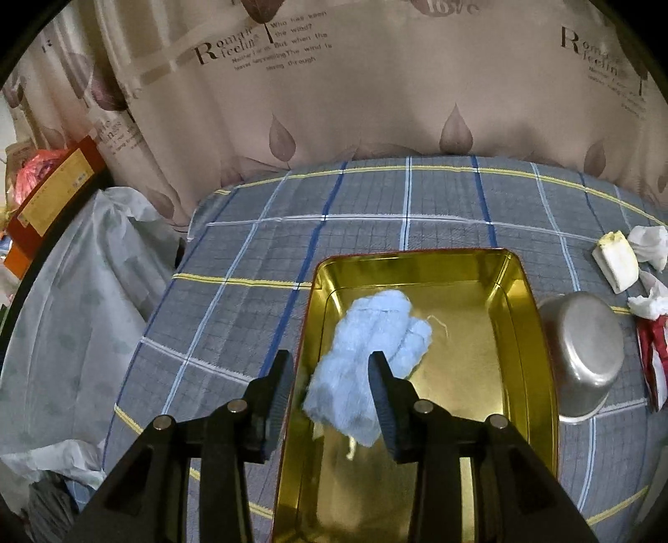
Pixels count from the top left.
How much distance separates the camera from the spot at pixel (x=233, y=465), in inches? About 2.0 inches.
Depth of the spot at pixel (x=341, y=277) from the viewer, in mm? About 234 millimeters.
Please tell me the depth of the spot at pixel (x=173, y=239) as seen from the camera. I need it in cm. About 71.3 centimeters.
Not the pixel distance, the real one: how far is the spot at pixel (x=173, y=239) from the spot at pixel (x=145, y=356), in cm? About 57.6 centimeters.
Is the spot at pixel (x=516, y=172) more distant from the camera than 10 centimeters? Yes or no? Yes.
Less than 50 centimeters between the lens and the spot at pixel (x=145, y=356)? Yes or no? Yes.
